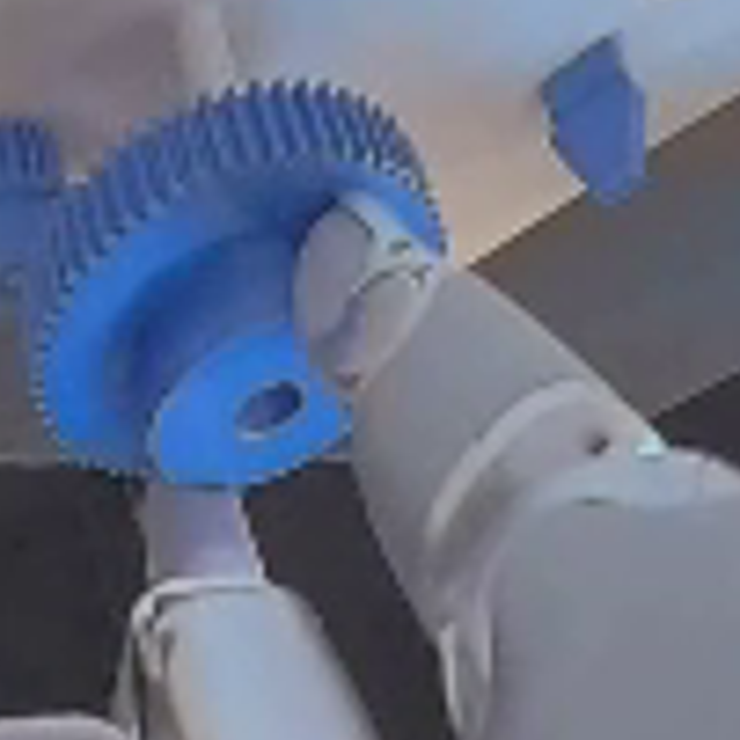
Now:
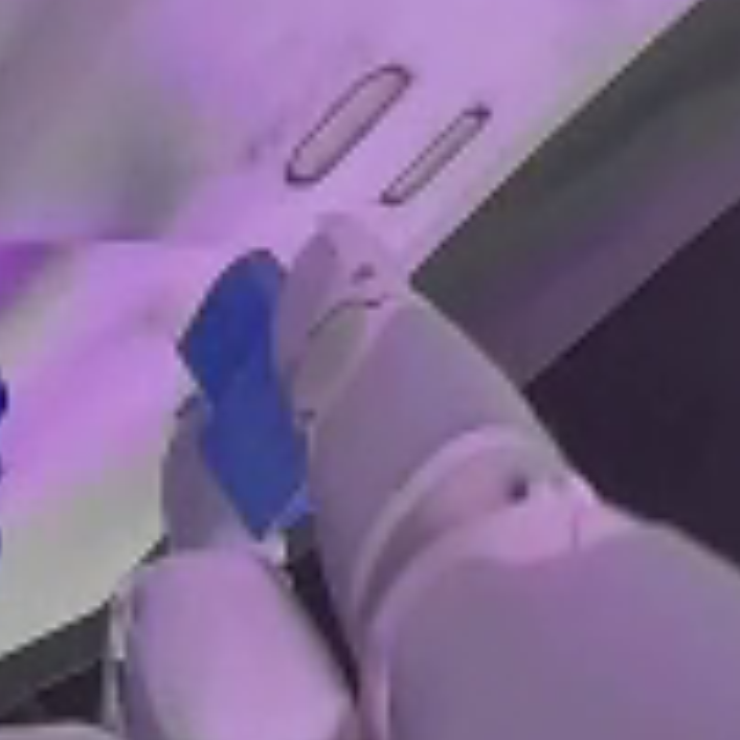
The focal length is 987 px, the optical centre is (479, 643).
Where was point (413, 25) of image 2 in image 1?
out of view
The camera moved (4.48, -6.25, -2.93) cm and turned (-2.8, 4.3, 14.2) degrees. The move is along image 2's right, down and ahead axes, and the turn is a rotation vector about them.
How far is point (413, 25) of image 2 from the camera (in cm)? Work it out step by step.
Match in image 1: out of view, so can't triangulate
Depth ≈ 13.7 cm
